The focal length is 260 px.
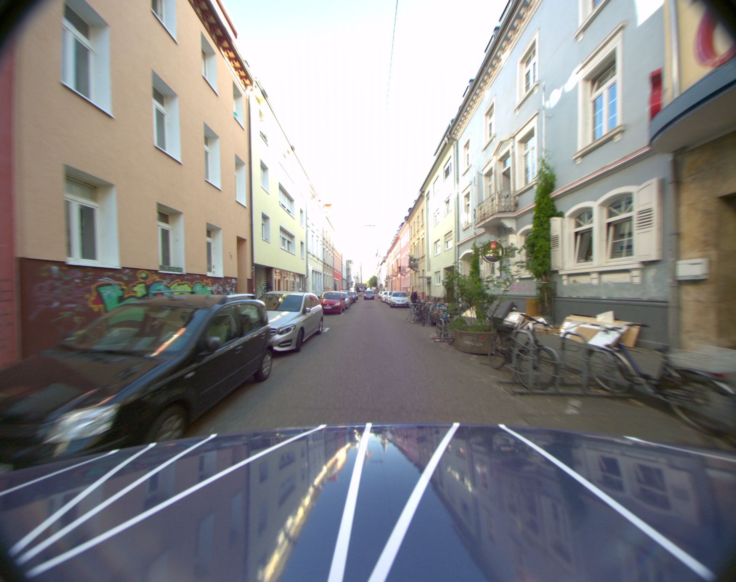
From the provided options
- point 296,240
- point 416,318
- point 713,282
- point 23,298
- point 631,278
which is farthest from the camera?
point 296,240

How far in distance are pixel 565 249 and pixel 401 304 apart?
14.6 meters

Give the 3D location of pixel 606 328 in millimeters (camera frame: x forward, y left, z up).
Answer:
(6532, -5990, -878)

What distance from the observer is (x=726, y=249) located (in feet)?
14.8

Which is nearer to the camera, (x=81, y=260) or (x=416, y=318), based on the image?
(x=81, y=260)

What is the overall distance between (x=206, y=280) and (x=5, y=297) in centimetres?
477

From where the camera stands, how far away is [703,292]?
472cm

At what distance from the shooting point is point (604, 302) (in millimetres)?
6775

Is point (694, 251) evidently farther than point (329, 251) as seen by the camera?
No

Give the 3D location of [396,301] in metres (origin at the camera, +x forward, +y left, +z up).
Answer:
(22.31, -2.36, -0.66)

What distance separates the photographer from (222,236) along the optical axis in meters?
9.80

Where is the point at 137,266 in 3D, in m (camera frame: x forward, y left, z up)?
(6.16, 5.53, 0.66)

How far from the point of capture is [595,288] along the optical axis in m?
7.01

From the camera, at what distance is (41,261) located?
4.36 m

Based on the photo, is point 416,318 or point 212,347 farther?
point 416,318

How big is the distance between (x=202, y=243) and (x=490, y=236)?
11943 mm

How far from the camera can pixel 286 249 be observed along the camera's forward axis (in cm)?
1845

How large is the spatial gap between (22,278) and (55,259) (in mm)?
549

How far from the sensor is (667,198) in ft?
17.4

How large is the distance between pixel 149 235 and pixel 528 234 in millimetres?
12464

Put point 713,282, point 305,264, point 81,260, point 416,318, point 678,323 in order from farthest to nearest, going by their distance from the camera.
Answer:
point 305,264, point 416,318, point 81,260, point 678,323, point 713,282

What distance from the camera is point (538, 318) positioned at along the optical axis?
8.89 meters

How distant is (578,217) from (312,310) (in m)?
8.72
